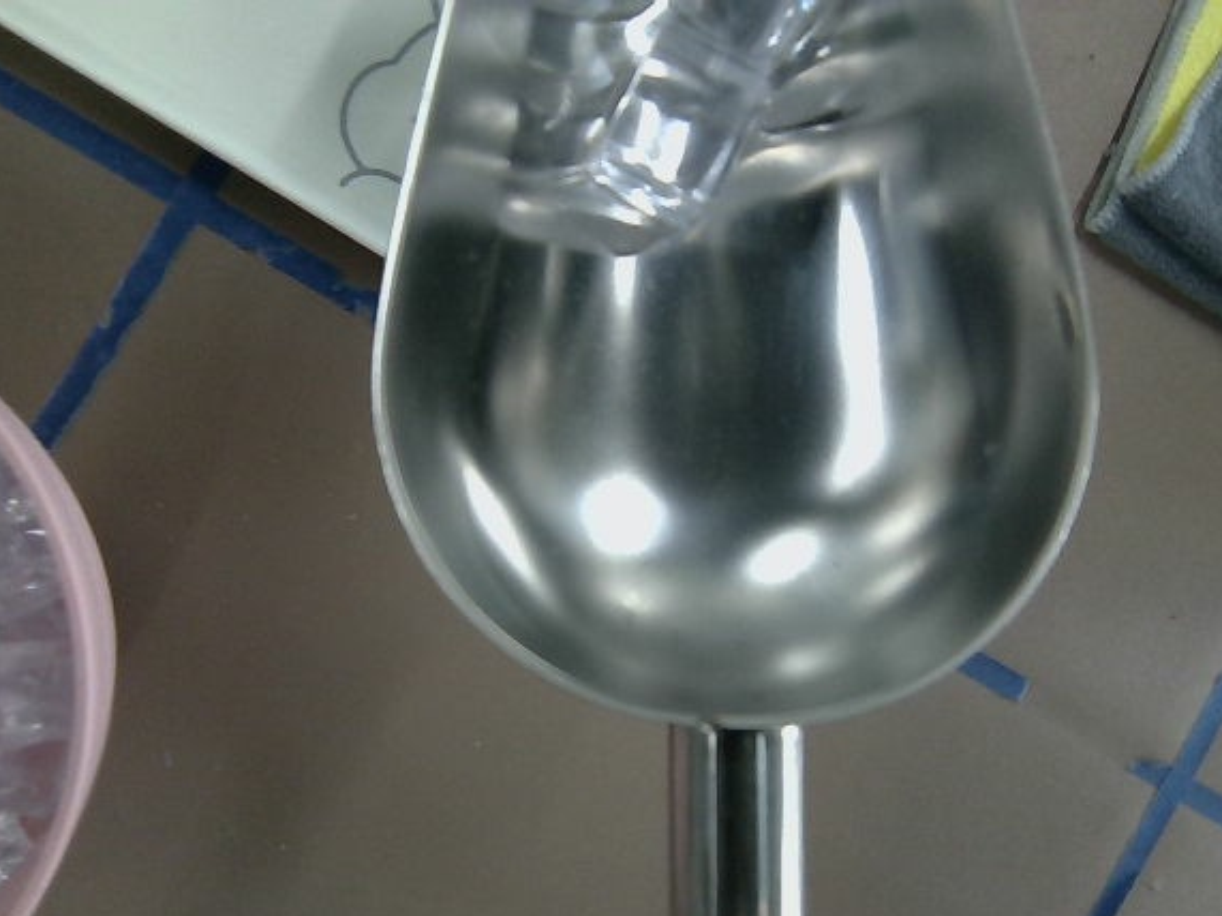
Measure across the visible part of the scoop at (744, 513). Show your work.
Real size ≈ 9.2 cm
Edges: (401, 513), (1073, 513)
Size in the image = 1073 − 401 = 672 px
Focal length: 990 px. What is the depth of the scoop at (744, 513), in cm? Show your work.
Distance = focal length × real size ÷ size in the image = 990 × 9.2 ÷ 672 = 13.6 cm
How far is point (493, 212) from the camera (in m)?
0.15
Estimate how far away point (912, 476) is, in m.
0.14
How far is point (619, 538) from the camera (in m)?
0.14
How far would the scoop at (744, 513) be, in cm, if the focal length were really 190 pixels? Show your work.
Distance = focal length × real size ÷ size in the image = 190 × 9.2 ÷ 672 = 2.6 cm
